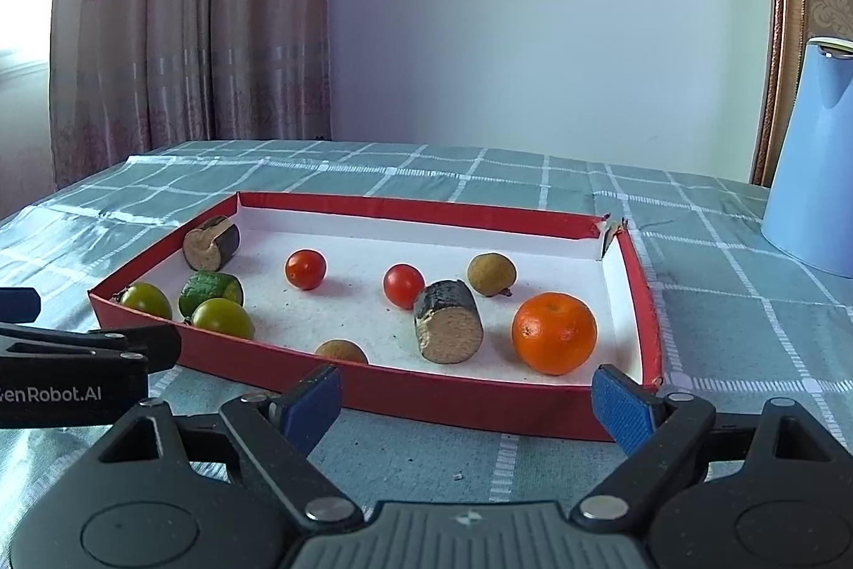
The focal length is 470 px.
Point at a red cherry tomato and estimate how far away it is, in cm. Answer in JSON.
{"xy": [401, 284], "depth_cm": 27.9}
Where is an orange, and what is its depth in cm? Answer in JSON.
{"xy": [554, 329], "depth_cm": 22.6}
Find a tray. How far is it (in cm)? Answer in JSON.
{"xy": [582, 256], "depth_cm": 34.9}
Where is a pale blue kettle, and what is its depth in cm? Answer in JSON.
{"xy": [838, 163], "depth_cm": 33.8}
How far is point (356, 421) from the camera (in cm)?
19.8
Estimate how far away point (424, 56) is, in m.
1.204
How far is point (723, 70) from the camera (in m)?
0.896
